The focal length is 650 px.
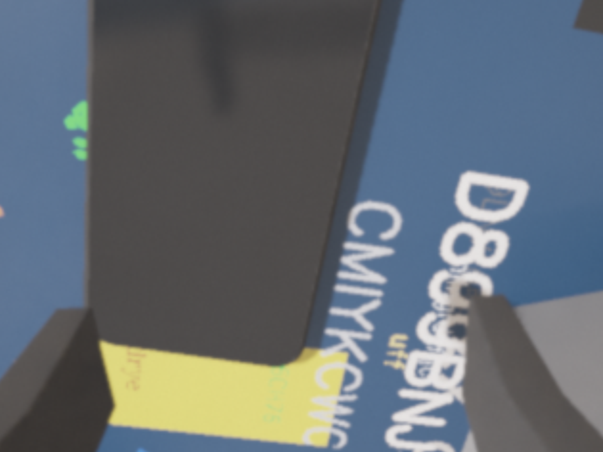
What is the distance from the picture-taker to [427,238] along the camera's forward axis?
0.683 ft

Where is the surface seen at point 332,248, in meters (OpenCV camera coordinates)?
(0.010, 0.007, 0.211)

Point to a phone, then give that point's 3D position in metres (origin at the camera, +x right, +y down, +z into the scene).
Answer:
(221, 81), at (-0.021, -0.039, 0.179)

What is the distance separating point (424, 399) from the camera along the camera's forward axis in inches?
9.42

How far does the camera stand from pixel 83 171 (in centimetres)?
20.1

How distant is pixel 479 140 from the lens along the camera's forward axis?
0.633ft

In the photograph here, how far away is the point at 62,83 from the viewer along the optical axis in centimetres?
18.9

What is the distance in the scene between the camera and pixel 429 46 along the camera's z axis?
0.181 meters

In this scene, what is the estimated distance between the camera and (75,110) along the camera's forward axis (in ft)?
0.631

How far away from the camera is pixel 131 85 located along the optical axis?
18.0 centimetres

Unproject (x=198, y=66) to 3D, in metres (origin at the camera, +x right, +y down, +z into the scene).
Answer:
(-0.027, -0.042, 0.177)
